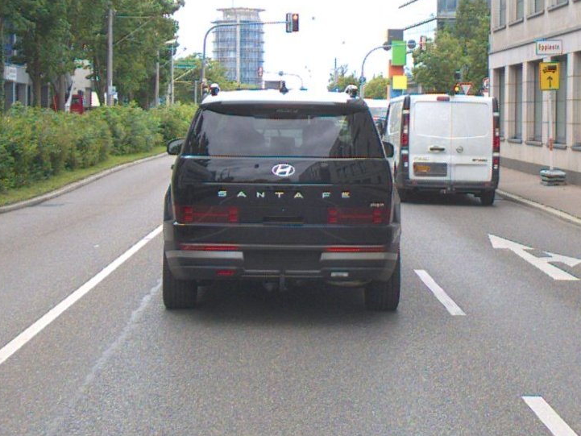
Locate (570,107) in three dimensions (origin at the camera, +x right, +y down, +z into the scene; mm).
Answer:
(6263, -2348, 28955)

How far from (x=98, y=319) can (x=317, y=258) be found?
6.03ft

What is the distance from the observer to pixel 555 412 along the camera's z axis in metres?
7.08

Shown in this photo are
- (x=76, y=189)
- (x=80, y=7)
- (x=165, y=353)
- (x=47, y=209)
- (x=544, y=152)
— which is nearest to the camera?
(x=165, y=353)

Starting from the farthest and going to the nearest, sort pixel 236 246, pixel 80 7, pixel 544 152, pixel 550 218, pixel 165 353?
pixel 80 7, pixel 544 152, pixel 550 218, pixel 236 246, pixel 165 353

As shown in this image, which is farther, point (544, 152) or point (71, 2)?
point (71, 2)

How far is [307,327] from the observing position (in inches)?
382

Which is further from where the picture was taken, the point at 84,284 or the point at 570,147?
the point at 570,147

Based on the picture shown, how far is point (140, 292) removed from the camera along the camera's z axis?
11563 millimetres

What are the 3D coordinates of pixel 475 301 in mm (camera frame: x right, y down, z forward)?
(1577, 674, 11168)

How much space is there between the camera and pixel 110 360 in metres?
8.39

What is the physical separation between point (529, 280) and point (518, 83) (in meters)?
24.5

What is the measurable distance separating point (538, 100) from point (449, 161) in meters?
11.4

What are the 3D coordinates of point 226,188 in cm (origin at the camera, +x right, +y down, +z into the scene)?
(-45, -20, 921)

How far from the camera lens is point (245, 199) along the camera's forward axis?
30.2ft

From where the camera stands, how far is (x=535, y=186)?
28.1 meters

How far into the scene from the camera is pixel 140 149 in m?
48.4

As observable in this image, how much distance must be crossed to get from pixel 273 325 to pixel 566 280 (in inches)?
164

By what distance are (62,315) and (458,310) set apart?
3185mm

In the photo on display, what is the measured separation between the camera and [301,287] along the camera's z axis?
9.62 metres

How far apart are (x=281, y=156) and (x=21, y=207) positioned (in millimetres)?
14567

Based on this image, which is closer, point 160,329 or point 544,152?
point 160,329

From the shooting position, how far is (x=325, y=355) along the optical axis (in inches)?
354
